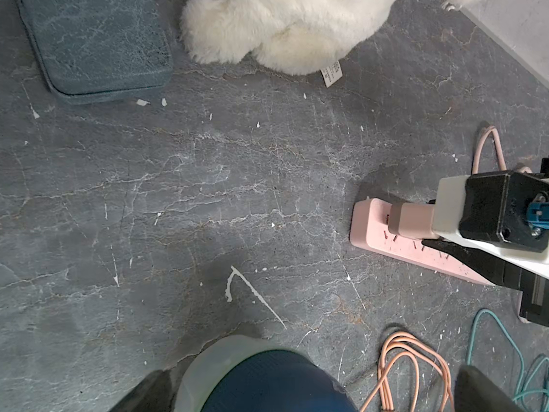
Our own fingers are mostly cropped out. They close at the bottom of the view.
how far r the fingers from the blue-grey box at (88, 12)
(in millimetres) 216
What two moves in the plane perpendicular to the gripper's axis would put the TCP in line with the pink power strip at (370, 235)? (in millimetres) 53 right, 69 down
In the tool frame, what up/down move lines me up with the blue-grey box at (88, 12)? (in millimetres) 96 up
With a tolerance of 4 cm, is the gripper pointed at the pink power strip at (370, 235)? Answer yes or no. No
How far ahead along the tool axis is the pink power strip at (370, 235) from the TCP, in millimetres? 192
